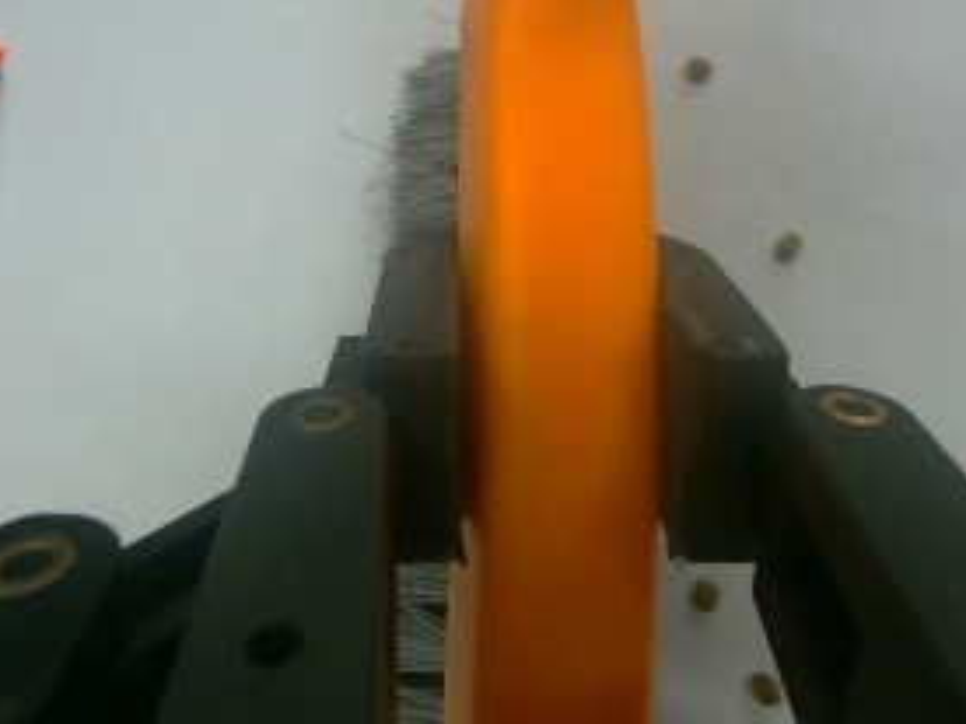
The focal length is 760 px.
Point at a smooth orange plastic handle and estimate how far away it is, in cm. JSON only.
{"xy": [551, 662], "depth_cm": 7.9}
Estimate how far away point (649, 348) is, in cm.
8.4
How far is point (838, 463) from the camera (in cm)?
6.5
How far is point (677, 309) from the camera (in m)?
0.08
